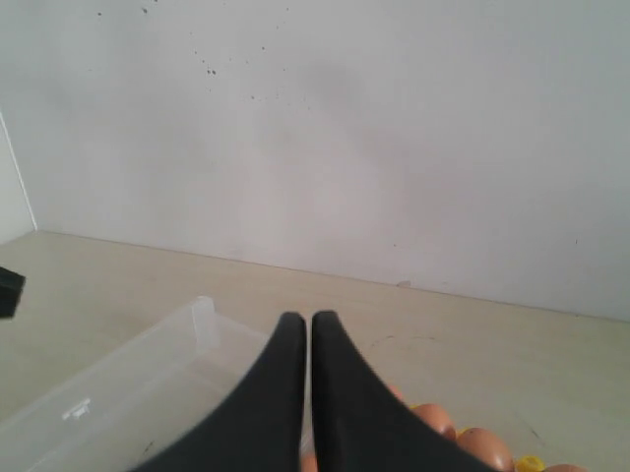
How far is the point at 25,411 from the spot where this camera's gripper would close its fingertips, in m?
0.471

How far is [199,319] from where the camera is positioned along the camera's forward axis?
0.613m

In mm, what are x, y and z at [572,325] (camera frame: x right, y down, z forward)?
(330, 141, 624)

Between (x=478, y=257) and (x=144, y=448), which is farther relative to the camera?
(x=478, y=257)

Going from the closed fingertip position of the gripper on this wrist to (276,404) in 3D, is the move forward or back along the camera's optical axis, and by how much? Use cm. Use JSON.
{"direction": "back", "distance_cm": 4.4}

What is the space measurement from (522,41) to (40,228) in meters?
1.047

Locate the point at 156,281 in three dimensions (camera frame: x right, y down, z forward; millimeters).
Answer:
(-267, 112, 826)

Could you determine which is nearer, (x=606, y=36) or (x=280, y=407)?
(x=280, y=407)

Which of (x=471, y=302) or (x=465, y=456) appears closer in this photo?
(x=465, y=456)

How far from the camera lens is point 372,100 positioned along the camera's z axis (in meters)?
0.647

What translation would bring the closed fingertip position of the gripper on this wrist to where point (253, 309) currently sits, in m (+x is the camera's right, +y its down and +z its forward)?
(-0.088, 0.107, 0.598)

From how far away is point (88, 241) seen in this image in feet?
3.360

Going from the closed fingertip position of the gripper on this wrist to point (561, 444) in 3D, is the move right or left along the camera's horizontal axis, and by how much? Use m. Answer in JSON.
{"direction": "right", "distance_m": 0.231}

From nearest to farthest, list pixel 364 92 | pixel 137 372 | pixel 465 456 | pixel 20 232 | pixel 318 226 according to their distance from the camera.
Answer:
pixel 465 456 < pixel 137 372 < pixel 364 92 < pixel 318 226 < pixel 20 232

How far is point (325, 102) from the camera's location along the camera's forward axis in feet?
2.225

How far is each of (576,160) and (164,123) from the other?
2.032 ft

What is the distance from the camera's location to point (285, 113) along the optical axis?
0.713 metres

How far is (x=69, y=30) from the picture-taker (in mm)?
832

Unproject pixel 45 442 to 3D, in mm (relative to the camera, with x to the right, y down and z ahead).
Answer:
(-266, 225, 487)

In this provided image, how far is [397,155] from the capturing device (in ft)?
2.178

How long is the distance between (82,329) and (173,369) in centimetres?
19.1

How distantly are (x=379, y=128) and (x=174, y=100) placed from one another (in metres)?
0.351

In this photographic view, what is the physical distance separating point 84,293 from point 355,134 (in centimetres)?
51.3

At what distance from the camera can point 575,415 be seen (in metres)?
0.486

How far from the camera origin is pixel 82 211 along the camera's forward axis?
1.027 metres

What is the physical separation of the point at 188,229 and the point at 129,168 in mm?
157

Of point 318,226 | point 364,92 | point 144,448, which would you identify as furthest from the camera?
point 318,226
